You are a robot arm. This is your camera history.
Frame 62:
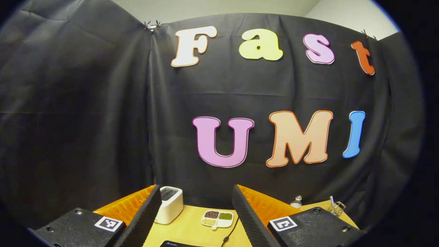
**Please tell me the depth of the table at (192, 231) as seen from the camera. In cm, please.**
54.0 cm.

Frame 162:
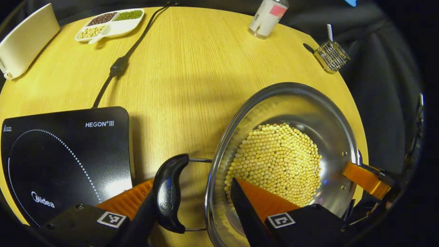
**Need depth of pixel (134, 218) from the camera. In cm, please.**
6.8 cm.

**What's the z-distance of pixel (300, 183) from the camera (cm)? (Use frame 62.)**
68.4 cm.

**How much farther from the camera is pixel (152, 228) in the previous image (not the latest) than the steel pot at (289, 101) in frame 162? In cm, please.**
31.2 cm.

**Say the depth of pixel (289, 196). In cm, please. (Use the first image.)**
69.8 cm.

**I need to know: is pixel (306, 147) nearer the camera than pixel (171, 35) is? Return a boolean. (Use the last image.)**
True

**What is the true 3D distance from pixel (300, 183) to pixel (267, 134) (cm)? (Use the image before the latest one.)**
37.0 cm.

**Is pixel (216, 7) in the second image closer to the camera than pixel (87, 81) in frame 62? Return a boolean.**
True

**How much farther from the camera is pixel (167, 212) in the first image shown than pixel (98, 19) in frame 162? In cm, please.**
34.7 cm.

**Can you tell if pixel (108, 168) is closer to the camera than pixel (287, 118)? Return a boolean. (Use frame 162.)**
True

